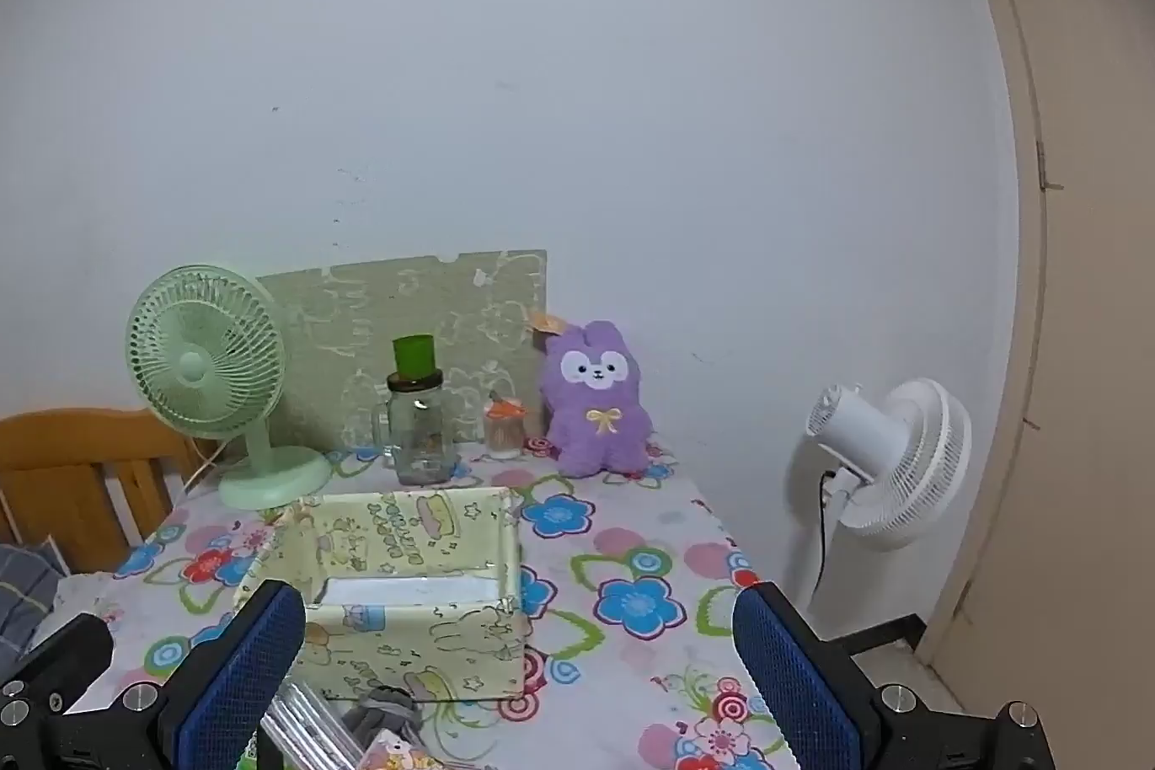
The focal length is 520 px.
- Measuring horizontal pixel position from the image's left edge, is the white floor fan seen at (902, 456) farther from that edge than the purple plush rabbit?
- Yes.
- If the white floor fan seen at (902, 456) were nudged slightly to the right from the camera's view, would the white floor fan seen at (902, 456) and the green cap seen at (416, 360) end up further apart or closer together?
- Further apart.
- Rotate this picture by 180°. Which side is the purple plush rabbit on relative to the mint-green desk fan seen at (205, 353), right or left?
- Left.
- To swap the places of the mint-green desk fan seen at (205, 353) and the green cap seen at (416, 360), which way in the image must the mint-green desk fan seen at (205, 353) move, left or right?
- Right.
